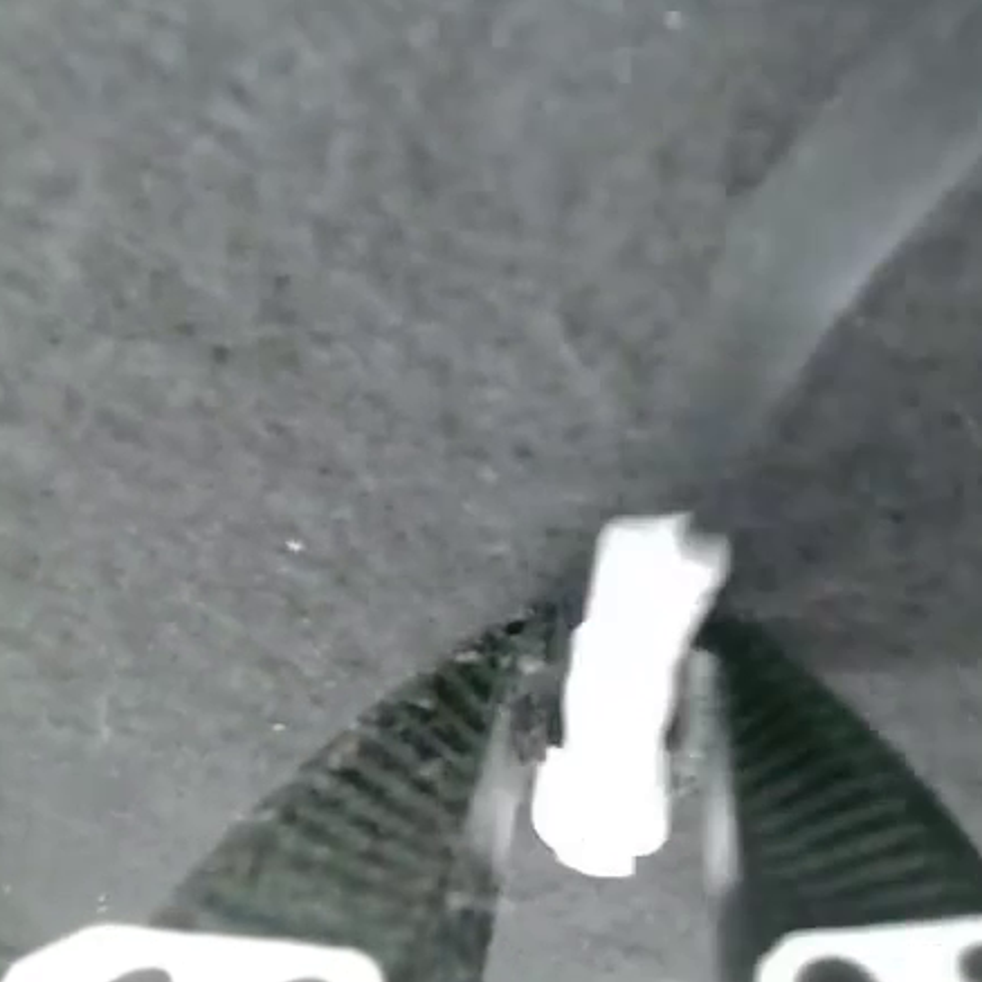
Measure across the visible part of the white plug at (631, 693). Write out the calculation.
Physical size ≈ 1.4 cm
Endpoints: (560, 677), (678, 704)
Size in the image = √((678 − 560)² + (704 − 677)²) = 121 px
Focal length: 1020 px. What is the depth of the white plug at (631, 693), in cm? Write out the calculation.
Distance = focal length × physical size / size in the image = 1020 × 1.4 / 121 = 11.8 cm
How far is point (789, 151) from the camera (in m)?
0.077
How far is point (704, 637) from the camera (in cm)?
11.7
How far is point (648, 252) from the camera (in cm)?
8.5
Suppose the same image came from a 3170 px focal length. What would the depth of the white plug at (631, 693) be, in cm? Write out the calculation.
Distance = focal length × physical size / size in the image = 3170 × 1.4 / 121 = 36.7 cm
